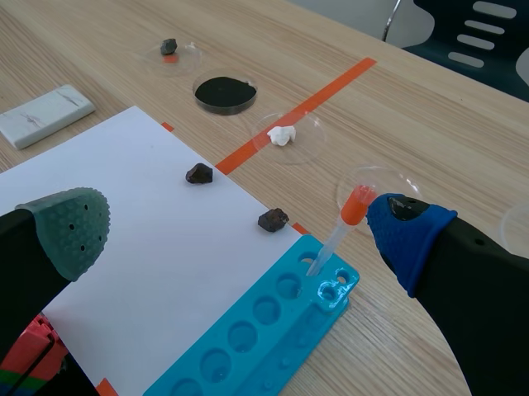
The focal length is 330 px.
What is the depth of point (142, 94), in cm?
44.0
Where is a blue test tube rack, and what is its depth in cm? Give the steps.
Pixel: (255, 337)
Edge pixels: (227, 310), (292, 376)
Size in the image = √((292 - 227)² + (376 - 310)²) = 93 px
Physical size ≈ 6.8 cm
Distance from the camera = focal length · physical size / size in the image = 330 · 6.8 / 93 = 24.1 cm
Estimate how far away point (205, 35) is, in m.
0.53
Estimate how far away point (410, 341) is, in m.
0.26
